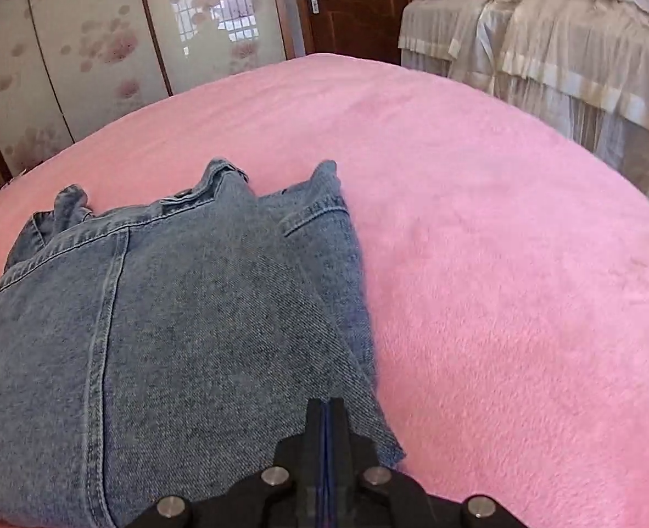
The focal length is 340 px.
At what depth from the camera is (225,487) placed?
0.093 m

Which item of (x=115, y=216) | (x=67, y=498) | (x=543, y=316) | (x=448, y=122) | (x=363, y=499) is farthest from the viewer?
(x=448, y=122)

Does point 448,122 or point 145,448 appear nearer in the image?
point 145,448

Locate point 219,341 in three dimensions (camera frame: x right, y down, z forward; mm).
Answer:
(-48, 34, 144)

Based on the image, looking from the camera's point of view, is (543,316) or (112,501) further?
(543,316)

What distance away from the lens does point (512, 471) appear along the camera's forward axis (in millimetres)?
88

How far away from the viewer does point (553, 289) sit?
0.146m

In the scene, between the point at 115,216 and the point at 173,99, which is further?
the point at 173,99

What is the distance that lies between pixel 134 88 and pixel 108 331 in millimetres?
2068

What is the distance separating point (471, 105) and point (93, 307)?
47.4cm

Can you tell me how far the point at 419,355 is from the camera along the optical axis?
13.2cm

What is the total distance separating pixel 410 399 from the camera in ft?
0.387

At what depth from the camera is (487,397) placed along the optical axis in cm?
11.2

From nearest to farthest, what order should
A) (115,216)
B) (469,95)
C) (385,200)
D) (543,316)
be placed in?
1. (543,316)
2. (385,200)
3. (115,216)
4. (469,95)

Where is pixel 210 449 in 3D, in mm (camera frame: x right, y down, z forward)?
(-43, 67, 105)

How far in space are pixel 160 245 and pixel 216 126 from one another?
0.342m

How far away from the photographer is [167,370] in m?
0.137

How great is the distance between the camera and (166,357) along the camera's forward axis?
5.63 inches

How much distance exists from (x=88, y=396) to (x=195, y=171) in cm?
27.1

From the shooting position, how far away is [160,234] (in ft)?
0.785

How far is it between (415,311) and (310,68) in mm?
923

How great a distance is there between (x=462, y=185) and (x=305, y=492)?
8.84 inches

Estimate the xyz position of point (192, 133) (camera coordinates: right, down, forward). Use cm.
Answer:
(-21.1, -22.1, 49.3)
